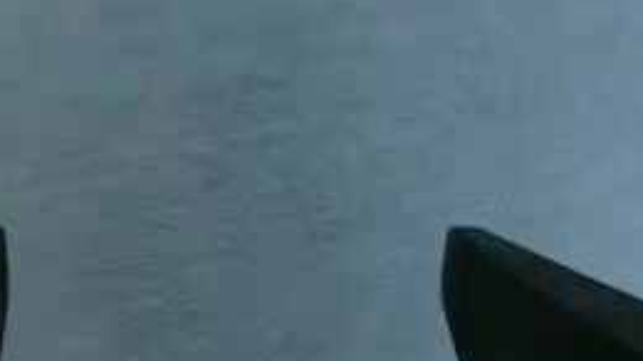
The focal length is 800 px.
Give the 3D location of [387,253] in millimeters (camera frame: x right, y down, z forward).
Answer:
(17, 21, 245)

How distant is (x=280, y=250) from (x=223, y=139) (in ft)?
0.123

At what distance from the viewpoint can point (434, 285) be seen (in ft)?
0.830

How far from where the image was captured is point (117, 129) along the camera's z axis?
208mm

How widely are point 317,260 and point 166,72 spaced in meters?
0.071

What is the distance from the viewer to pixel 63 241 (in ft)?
0.692

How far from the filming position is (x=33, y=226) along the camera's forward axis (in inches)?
8.15

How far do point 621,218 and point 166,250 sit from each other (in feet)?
0.455

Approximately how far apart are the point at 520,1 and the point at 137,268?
0.428 feet

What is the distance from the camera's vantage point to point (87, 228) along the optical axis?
21.3 cm

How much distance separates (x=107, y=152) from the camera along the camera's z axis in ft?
0.685

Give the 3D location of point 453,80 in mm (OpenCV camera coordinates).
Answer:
(35, -29, 238)

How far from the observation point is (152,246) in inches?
8.68

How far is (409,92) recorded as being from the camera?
23.4 cm

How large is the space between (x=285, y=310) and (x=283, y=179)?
40mm

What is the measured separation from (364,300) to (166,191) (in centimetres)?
6.9

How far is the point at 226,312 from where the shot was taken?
9.18 inches

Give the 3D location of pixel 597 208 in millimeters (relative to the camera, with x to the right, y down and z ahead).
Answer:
(79, 8, 264)
